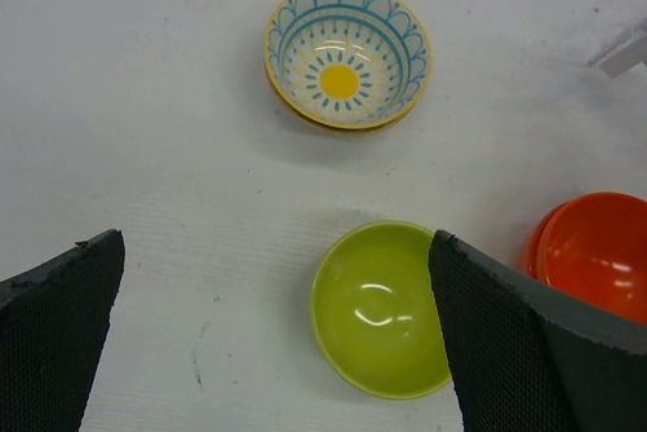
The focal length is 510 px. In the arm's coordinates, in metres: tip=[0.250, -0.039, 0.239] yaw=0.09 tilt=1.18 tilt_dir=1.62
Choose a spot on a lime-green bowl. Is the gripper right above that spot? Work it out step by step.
Lime-green bowl: at (375, 318)
Spot straight below the gripper: (251, 321)
Offset right in the image ≈ 0.086 m
Offset up in the image ≈ 0.001 m
Image right, in the arm's axes = (cos(yaw), sin(yaw)) = (cos(0.09), sin(0.09)) = (0.996, 0.090)
Image up, in the arm's axes = (-sin(yaw), cos(yaw)) = (-0.090, 0.996)
Move = offset right · image right + offset up · image up = 0.086 · (0.996, 0.090) + 0.001 · (-0.090, 0.996) = (0.086, 0.009) m
Target = tip + move = (0.250, -0.039) + (0.086, 0.009) = (0.336, -0.030) m
Length of the move = √(0.086² + 0.009²) = 0.086 m
Lined up (within 0.02 m)? 0.086 ≥ 0.02, so no
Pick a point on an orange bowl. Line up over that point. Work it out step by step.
Orange bowl: at (602, 245)
Spot straight below the gripper: (251, 321)
Offset right in the image ≈ 0.262 m
Offset up in the image ≈ 0.056 m
Image right, in the arm's axes = (cos(yaw), sin(yaw)) = (cos(0.09), sin(0.09)) = (0.996, 0.090)
Image up, in the arm's axes = (-sin(yaw), cos(yaw)) = (-0.090, 0.996)
Move = offset right · image right + offset up · image up = 0.262 · (0.996, 0.090) + 0.056 · (-0.090, 0.996) = (0.256, 0.079) m
Target = tip + move = (0.250, -0.039) + (0.256, 0.079) = (0.506, 0.040) m
Length of the move = √(0.256² + 0.079²) = 0.268 m
Lined up already (within 0.02 m)? 0.268 ≥ 0.02, so no
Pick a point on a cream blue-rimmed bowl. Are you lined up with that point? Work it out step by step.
Cream blue-rimmed bowl: at (346, 49)
Spot straight below the gripper: (251, 321)
Offset right in the image ≈ 0.069 m
Offset up in the image ≈ 0.211 m
Image right, in the arm's axes = (cos(yaw), sin(yaw)) = (cos(0.09), sin(0.09)) = (0.996, 0.090)
Image up, in the arm's axes = (-sin(yaw), cos(yaw)) = (-0.090, 0.996)
Move = offset right · image right + offset up · image up = 0.069 · (0.996, 0.090) + 0.211 · (-0.090, 0.996) = (0.050, 0.216) m
Target = tip + move = (0.250, -0.039) + (0.050, 0.216) = (0.300, 0.177) m
Length of the move = √(0.050² + 0.216²) = 0.222 m
Lined up (within 0.02 m)? 0.222 ≥ 0.02, so no
